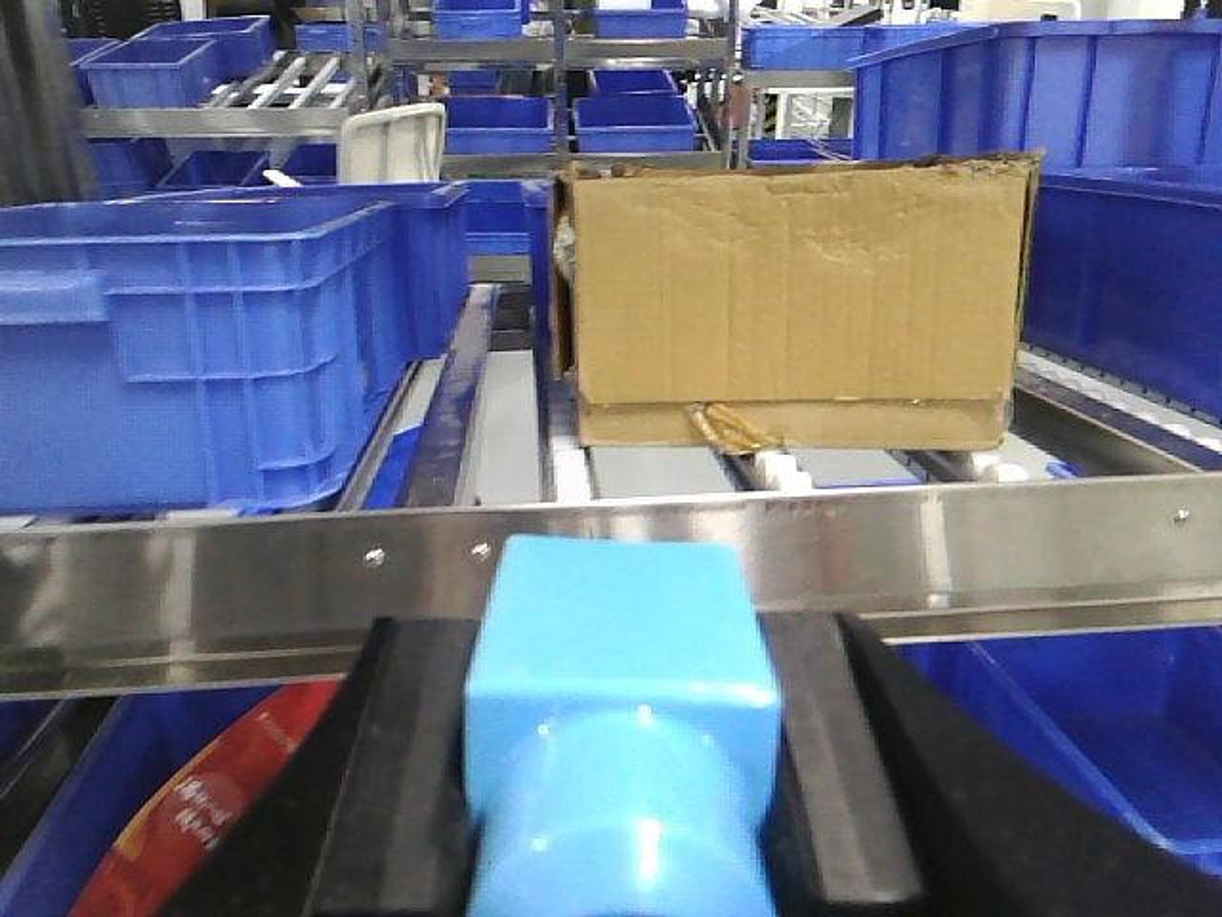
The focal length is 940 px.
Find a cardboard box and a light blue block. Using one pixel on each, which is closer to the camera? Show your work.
Cardboard box: pixel (793, 295), depth ≈ 64.1 cm
Light blue block: pixel (615, 633), depth ≈ 9.4 cm
Depths: 9.4 < 64.1
Answer: light blue block
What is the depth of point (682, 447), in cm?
68.2
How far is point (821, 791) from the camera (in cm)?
8.4
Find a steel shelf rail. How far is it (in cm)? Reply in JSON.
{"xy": [993, 554], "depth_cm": 56.2}
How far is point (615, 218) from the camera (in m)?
0.633
